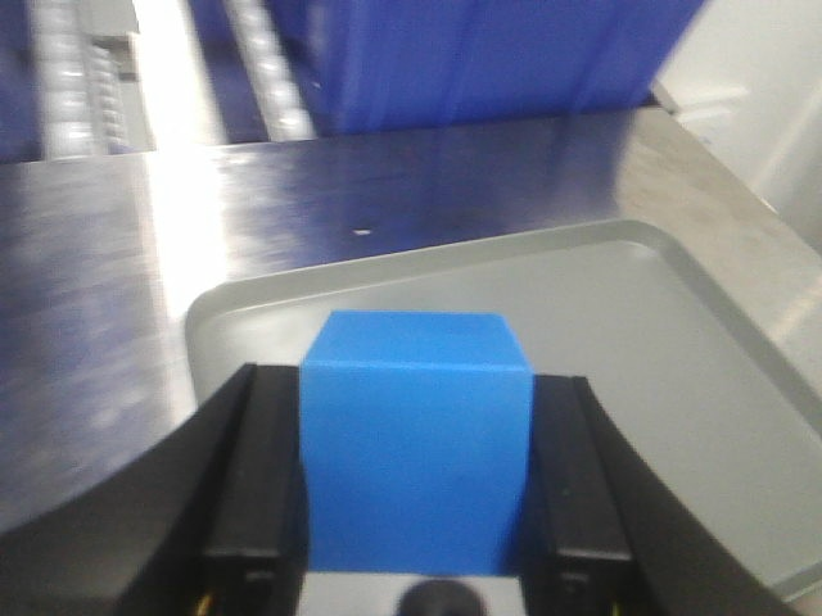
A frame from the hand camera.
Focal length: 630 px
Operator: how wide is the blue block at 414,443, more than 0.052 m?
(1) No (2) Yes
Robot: (1)
